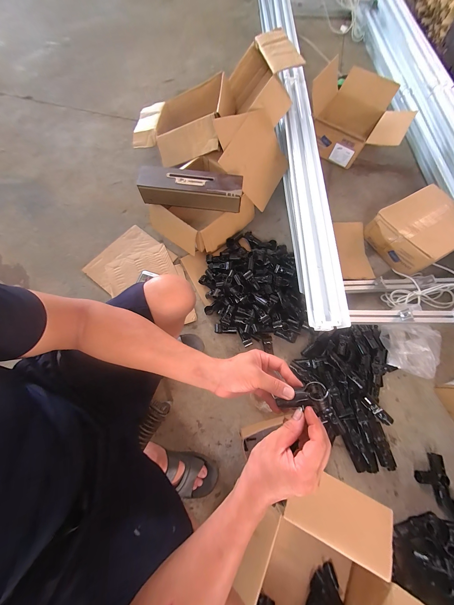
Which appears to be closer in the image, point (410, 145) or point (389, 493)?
point (389, 493)

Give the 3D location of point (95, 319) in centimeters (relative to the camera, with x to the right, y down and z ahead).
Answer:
(-21.3, 2.8, 33.6)

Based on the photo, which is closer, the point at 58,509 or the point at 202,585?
the point at 202,585

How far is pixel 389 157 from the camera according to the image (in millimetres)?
1198

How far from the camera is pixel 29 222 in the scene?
1029 millimetres

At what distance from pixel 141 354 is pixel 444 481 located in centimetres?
99.6

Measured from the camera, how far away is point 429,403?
74.9 cm

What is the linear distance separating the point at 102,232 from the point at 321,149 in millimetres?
1204

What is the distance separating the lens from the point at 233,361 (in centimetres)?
34.8

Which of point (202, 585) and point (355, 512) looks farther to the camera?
point (355, 512)

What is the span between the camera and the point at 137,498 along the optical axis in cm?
37.9

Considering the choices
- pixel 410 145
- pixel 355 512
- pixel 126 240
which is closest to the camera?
pixel 355 512

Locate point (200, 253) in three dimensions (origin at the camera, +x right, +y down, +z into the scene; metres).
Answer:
(-0.118, -0.218, 0.920)

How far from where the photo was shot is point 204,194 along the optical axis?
2.535 feet

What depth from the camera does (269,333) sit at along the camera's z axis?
0.785 m

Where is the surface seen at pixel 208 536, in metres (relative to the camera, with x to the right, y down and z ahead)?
(-0.024, 0.308, 0.273)

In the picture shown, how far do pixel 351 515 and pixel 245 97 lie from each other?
173.9 cm

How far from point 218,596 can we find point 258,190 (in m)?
1.065

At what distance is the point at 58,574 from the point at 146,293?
0.440 meters

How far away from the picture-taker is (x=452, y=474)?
67.2cm

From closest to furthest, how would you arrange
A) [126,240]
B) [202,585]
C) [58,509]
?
[202,585] < [58,509] < [126,240]

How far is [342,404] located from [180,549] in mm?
580

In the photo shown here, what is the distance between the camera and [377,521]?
20.23 inches
